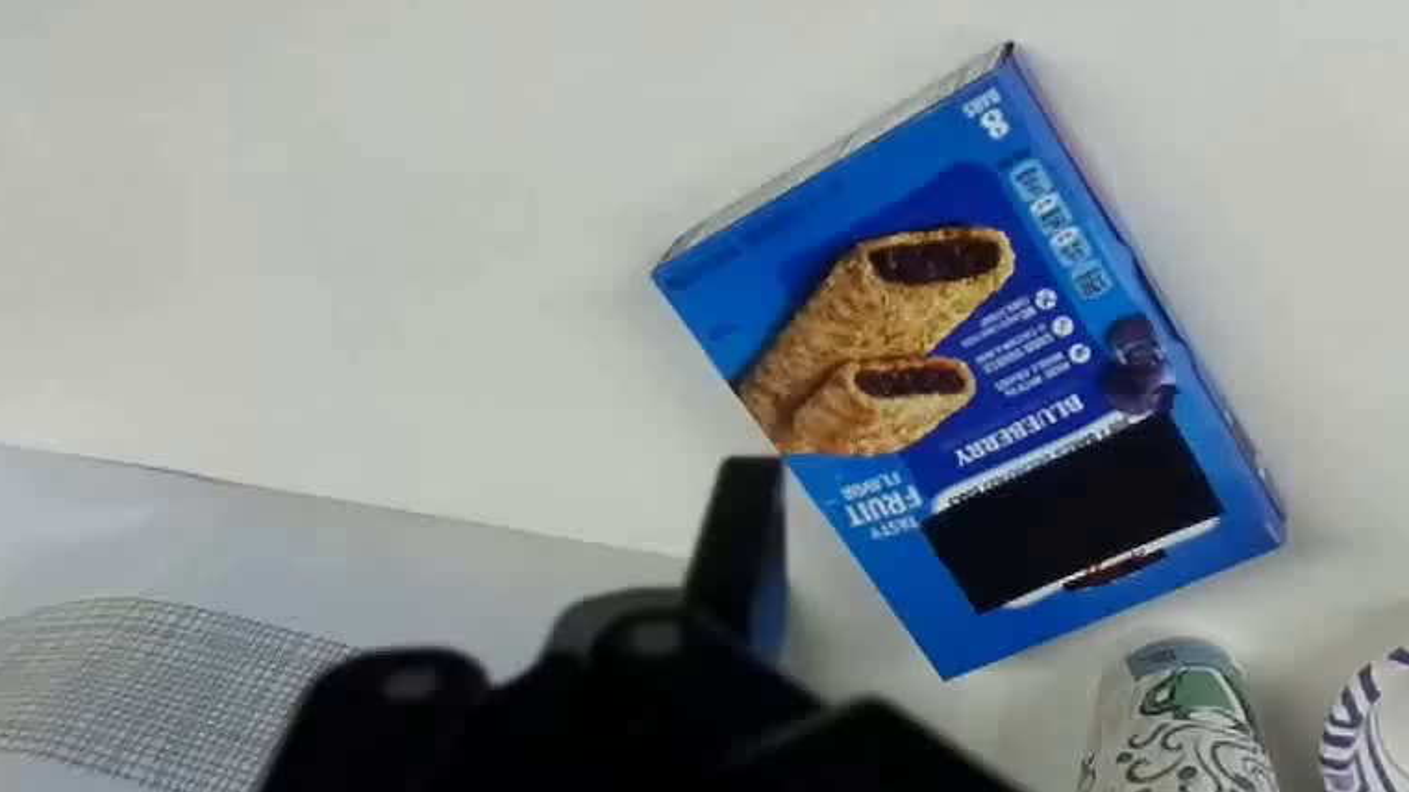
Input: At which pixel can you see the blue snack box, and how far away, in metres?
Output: x=971, y=346, 0.46 m
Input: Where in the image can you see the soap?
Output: I'd need a view that shows the soap, and this one doesn't.
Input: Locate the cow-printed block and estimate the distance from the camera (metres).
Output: I don't see any cow-printed block in this image.
